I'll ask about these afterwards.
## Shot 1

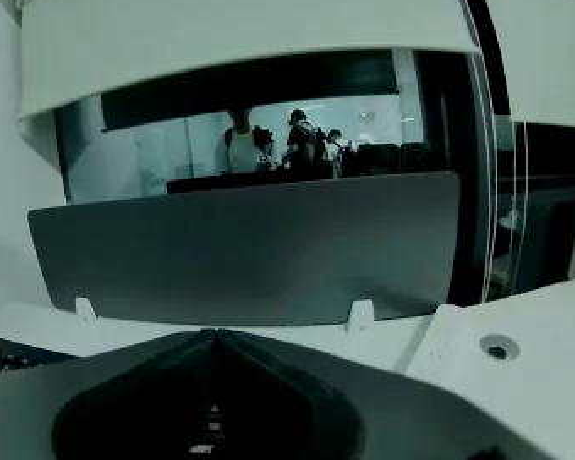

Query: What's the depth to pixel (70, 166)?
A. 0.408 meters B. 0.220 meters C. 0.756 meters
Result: C
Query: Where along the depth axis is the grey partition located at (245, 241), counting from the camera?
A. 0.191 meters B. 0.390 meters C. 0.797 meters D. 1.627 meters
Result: B
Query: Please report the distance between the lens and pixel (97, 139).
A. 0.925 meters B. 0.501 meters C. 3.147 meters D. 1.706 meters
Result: A
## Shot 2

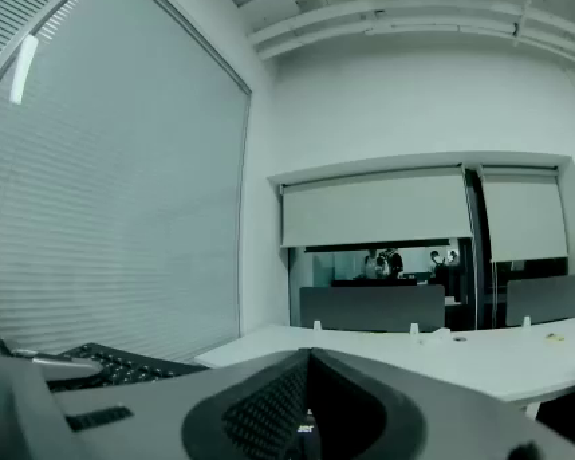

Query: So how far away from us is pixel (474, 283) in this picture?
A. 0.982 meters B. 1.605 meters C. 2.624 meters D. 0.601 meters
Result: A
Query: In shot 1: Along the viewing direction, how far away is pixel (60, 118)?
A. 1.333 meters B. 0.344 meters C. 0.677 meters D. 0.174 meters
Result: C
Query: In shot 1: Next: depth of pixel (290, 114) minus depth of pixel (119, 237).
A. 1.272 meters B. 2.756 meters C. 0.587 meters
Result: C
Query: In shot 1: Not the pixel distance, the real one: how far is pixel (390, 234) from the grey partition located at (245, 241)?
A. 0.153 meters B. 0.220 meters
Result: B
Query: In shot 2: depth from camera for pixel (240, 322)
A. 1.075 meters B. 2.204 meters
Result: A
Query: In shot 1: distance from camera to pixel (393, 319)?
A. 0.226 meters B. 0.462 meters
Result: B
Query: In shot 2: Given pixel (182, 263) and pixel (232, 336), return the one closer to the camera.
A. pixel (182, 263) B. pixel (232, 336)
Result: A
